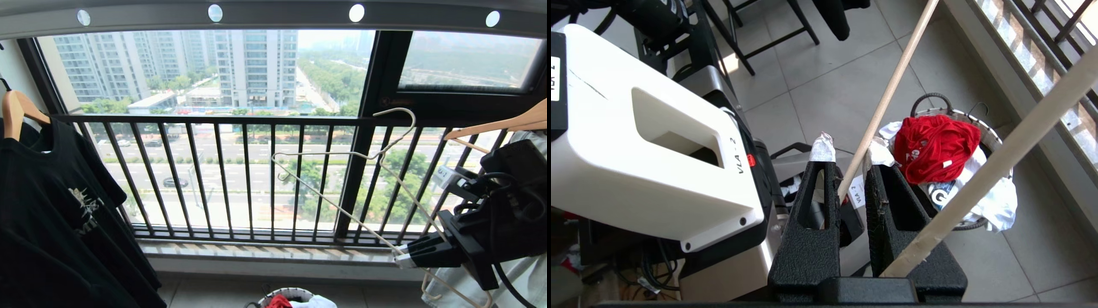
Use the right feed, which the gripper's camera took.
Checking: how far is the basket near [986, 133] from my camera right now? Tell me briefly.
Maybe 87.7 centimeters.
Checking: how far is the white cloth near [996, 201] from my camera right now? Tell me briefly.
Maybe 77.8 centimeters.
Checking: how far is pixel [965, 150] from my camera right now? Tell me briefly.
Maybe 83.4 centimeters.
